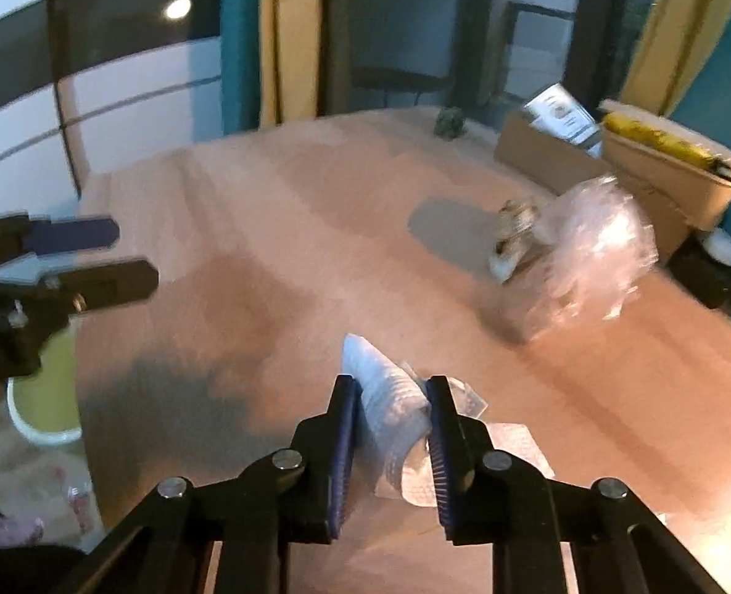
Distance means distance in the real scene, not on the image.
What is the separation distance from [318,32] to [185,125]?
1.762ft

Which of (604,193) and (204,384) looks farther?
(604,193)

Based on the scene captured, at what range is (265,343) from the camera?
0.213m

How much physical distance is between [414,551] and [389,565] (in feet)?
0.040

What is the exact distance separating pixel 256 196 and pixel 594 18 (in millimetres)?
502

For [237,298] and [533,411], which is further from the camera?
[237,298]

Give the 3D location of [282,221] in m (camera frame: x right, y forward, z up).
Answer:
(-0.069, 0.307, 0.062)

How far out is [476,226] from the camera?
316mm

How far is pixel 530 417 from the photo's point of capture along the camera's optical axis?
18.0 centimetres

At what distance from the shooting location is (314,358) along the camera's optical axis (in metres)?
0.206

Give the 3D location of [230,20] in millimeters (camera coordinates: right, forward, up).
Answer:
(-297, 606, 578)

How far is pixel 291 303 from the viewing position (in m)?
0.237

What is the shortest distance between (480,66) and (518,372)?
73.2 centimetres

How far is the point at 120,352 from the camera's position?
199 millimetres

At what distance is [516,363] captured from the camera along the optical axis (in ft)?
0.681

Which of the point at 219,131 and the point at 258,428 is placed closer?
the point at 258,428

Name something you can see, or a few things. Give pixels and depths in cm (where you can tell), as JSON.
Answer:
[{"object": "flat clear wrapper", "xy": [511, 440]}, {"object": "white bin", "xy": [45, 396]}, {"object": "crumpled white paper", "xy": [388, 403], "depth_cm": 10.7}, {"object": "wooden table", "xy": [283, 230], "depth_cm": 29.7}]

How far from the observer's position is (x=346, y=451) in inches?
3.35
